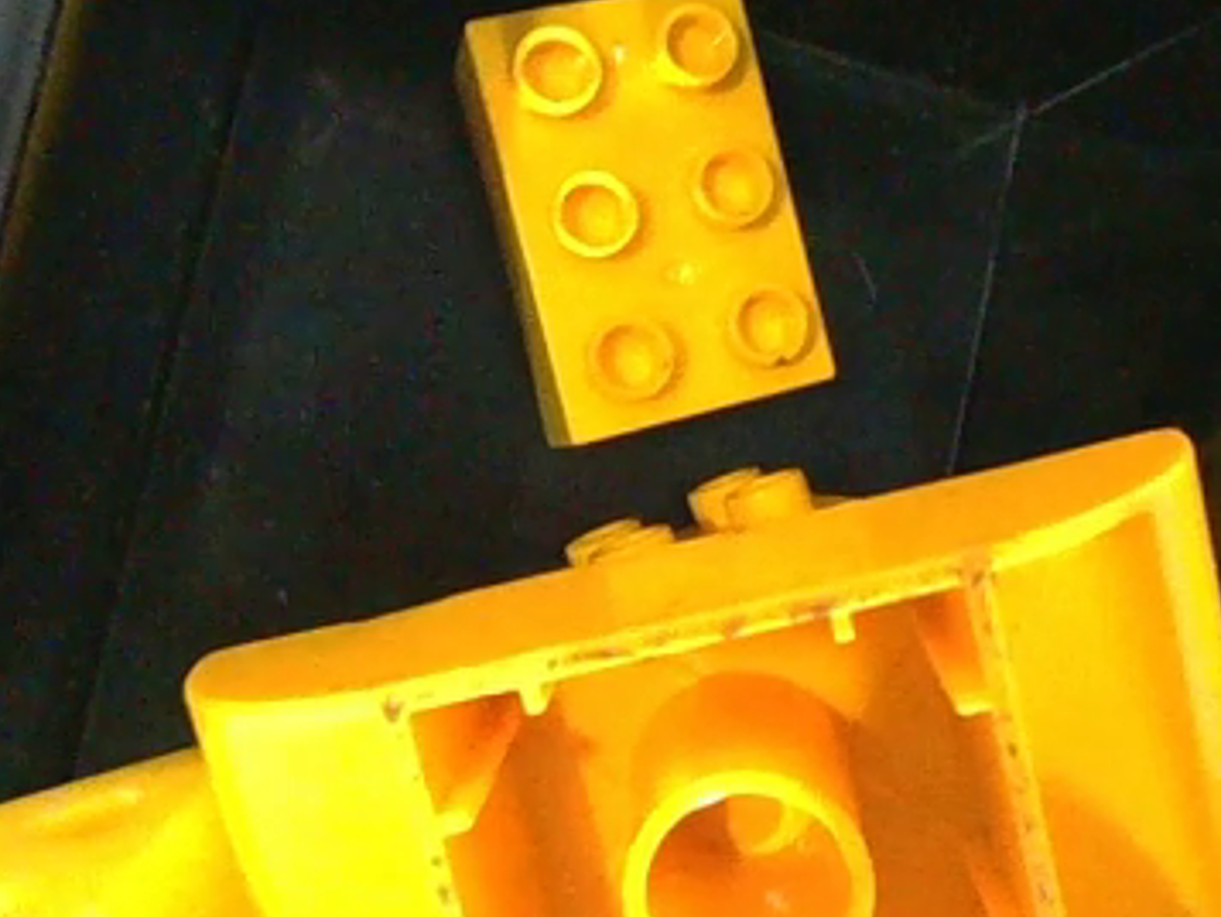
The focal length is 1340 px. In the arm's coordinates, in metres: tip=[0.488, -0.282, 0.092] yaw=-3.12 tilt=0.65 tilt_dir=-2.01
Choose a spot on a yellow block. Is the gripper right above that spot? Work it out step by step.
Yellow block: at (795, 840)
Spot straight below the gripper: (761, 832)
Error right in the image ≈ 0.001 m
Error up in the image ≈ 0.001 m
Image right, in the arm's axes = (cos(yaw), sin(yaw)) = (cos(-3.12), sin(-3.12)) = (-1.000, -0.022)
Image up, in the arm's axes = (-sin(yaw), cos(yaw)) = (0.022, -1.000)
Move = error right · image right + error up · image up = 0.001 · (-1.000, -0.022) + 0.001 · (0.022, -1.000) = (-0.001, -0.001) m
New position = tip + move = (0.488, -0.282) + (-0.001, -0.001) = (0.487, -0.283) m
Length of the move = √((-0.001)² + (-0.001)²) = 0.001 m
Lined up (within 0.02 m)? 0.001 < 0.02, so yes
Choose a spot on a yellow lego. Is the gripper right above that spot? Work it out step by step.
Yellow lego: at (620, 111)
Spot straight below the gripper: (761, 832)
Error right in the image ≈ 0.000 m
Error up in the image ≈ 0.066 m
Image right, in the arm's axes = (cos(yaw), sin(yaw)) = (cos(-3.12), sin(-3.12)) = (-1.000, -0.022)
Image up, in the arm's axes = (-sin(yaw), cos(yaw)) = (0.022, -1.000)
Move = error right · image right + error up · image up = 0.000 · (-1.000, -0.022) + 0.066 · (0.022, -1.000) = (0.001, -0.066) m
New position = tip + move = (0.488, -0.282) + (0.001, -0.066) = (0.489, -0.348) m
Length of the move = √(0.001² + (-0.066)²) = 0.066 m
Lined up (within 0.02 m)? 0.066 ≥ 0.02, so no
